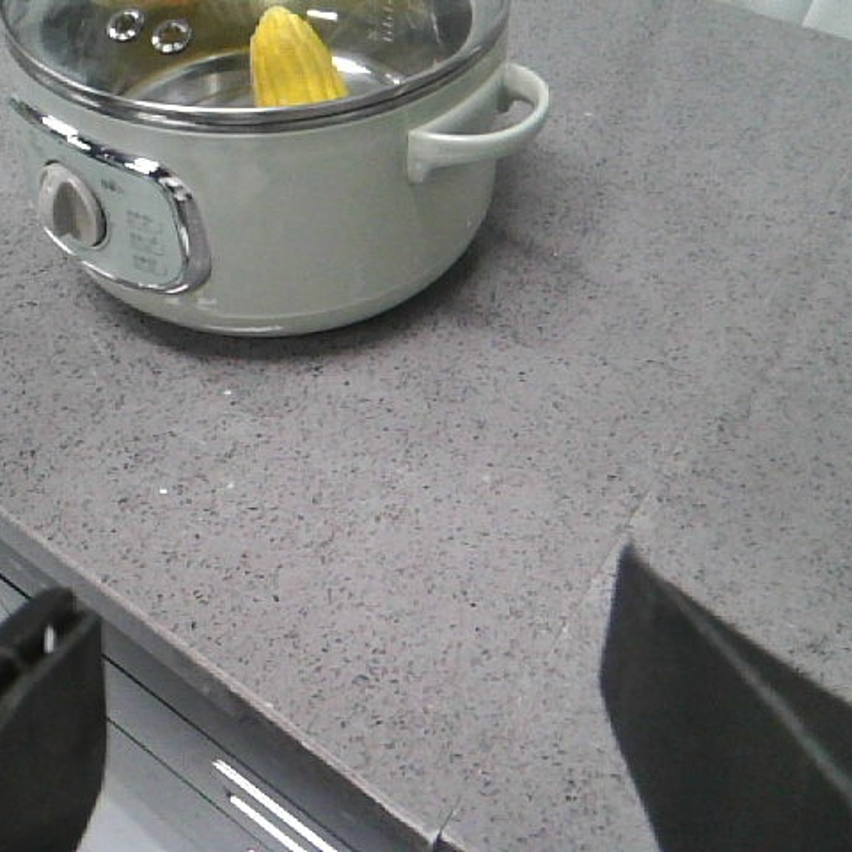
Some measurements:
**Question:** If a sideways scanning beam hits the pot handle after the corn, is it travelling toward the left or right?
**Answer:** Right.

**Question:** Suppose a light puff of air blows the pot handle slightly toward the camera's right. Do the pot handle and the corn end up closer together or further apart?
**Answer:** Further apart.

